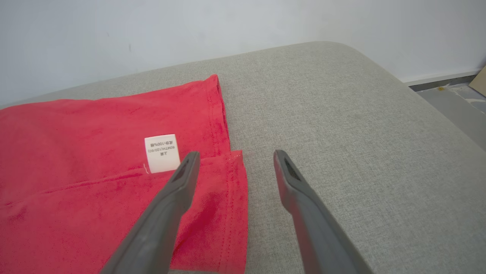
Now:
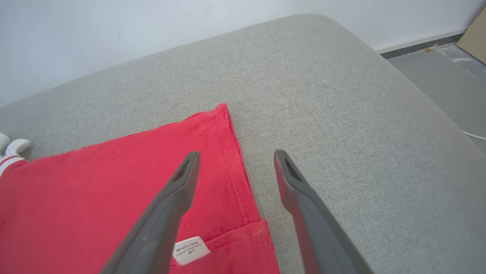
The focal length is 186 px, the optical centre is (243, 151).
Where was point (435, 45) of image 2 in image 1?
[447, 84]
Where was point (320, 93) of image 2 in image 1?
[353, 124]
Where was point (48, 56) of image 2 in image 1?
[52, 61]
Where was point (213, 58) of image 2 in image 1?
[227, 76]
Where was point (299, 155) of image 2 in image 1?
[334, 201]
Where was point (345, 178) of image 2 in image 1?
[396, 239]
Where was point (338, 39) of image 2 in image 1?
[365, 68]
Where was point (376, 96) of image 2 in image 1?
[419, 133]
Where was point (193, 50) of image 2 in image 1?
[206, 67]
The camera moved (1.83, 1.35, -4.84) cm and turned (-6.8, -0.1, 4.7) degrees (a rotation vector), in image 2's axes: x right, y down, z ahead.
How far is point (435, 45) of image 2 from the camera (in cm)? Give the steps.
In image 1: (447, 84)
Lens distortion: too large to triangulate
Depth by eye: about 76.1 cm
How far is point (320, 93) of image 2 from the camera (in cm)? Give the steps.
In image 1: (353, 124)
Lens distortion: small
Corrected for the turn = (353, 124) rotated by (6.8, 0.1, -4.7) degrees = (353, 92)
Disparity in x = 353 - 320 = 33 px
Pixels from centre = 353 - 243 = 110 px
Depth = (focal length * move right - pixels from centre * move ahead) / disparity = (186 * 1.83 - 110 * (-4.84)) / 33 = (340.38 - (-532.4)) / 33 = 872.78 / 33 = 26.4 cm
